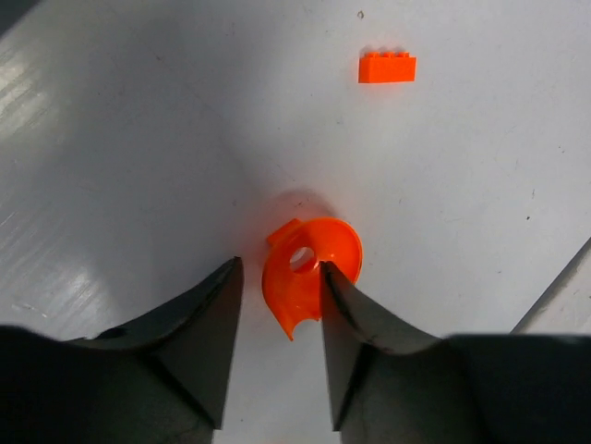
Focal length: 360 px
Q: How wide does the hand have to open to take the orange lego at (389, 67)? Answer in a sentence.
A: I'd say 1.2 cm.
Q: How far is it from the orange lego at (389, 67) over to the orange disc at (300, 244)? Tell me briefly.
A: Straight line: 8.1 cm.
